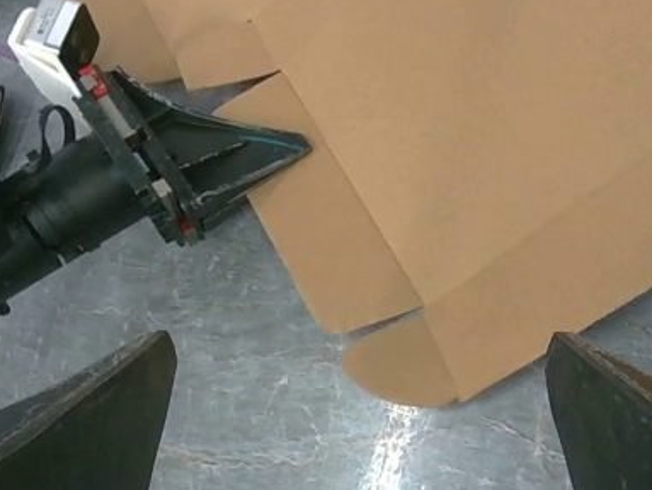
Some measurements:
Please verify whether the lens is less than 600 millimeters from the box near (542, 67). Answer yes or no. yes
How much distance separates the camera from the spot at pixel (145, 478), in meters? 0.133 meters or so.
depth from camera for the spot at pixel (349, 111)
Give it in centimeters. Approximately 40.9 centimeters.
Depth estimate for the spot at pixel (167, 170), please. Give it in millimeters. Approximately 375 millimeters.
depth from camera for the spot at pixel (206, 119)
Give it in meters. Somewhere near 0.393 meters.
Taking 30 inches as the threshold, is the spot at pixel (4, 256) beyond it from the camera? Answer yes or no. no
